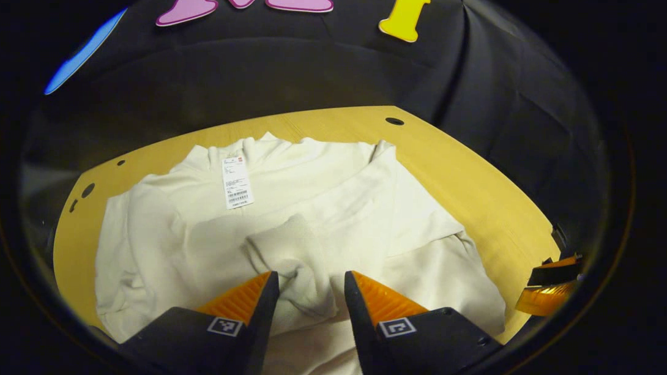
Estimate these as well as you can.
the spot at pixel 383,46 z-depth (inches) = 15
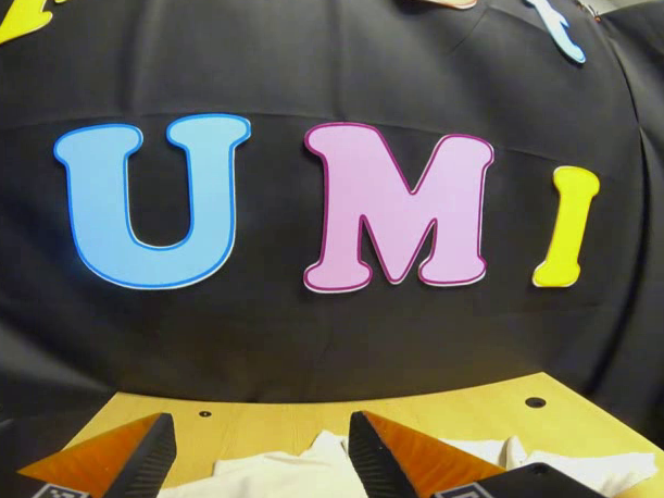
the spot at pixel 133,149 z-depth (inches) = 18
